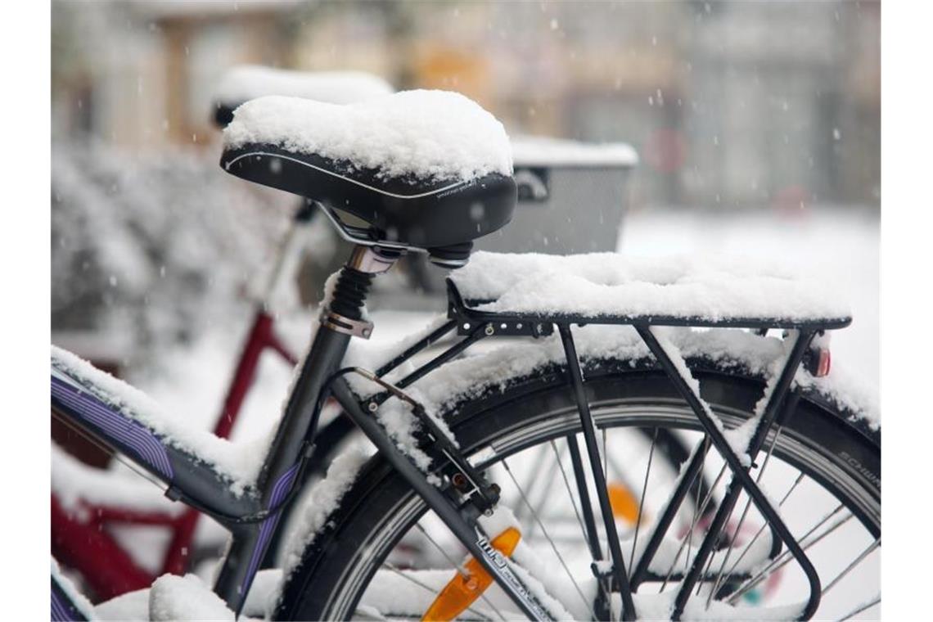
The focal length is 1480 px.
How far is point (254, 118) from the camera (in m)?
1.198
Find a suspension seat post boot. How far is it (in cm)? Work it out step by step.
Location: (355, 290)
Edge pixels: (337, 331), (377, 246)
Span in the image = sqrt((377 - 337)**2 + (331 - 246)**2) = 94 px
Actual span ~ 8.0 cm
Distance from the camera = focal length * actual span / span in the image = 1480 * 8.0 / 94 = 126.0 cm
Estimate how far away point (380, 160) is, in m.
1.174
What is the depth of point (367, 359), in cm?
129.2
